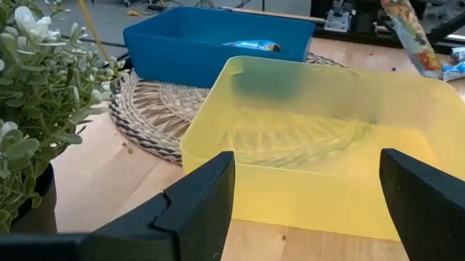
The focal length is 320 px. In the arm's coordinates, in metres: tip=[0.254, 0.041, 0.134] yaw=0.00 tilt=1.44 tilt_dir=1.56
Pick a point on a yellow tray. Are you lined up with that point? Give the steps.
Yellow tray: pixel (307, 119)
Going straight down, the gripper lands: below the picture
Gap right in the picture ≈ 0.039 m
Gap up in the picture ≈ 0.267 m
Picture right, in the arm's axes = (cos(yaw), sin(yaw)) = (cos(0.00), sin(0.00)) = (1.000, 0.000)
Picture up, in the arm's axes = (-sin(yaw), cos(yaw)) = (0.000, 1.000)
Move = gap right · picture right + gap up · picture up = 0.039 · (1.000, 0.000) + 0.267 · (0.000, 1.000) = (0.039, 0.267) m
New position = tip + move = (0.254, 0.041) + (0.039, 0.267) = (0.293, 0.308) m
Length of the move = √(0.039² + 0.267²) = 0.270 m
Lined up (within 0.02 m)? 0.270 ≥ 0.02, so no
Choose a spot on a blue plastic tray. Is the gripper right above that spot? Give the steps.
Blue plastic tray: pixel (180, 55)
Going straight down, the gripper lands: below the picture
Gap right in the picture ≈ -0.136 m
Gap up in the picture ≈ 0.333 m
Picture right, in the arm's axes = (cos(yaw), sin(yaw)) = (cos(0.00), sin(0.00)) = (1.000, 0.000)
Picture up, in the arm's axes = (-sin(yaw), cos(yaw)) = (0.000, 1.000)
Move = gap right · picture right + gap up · picture up = -0.136 · (1.000, 0.000) + 0.333 · (0.000, 1.000) = (-0.136, 0.333) m
New position = tip + move = (0.254, 0.041) + (-0.136, 0.333) = (0.118, 0.374) m
Length of the move = √((-0.136)² + 0.333²) = 0.360 m
Lined up (within 0.02 m)? 0.360 ≥ 0.02, so no
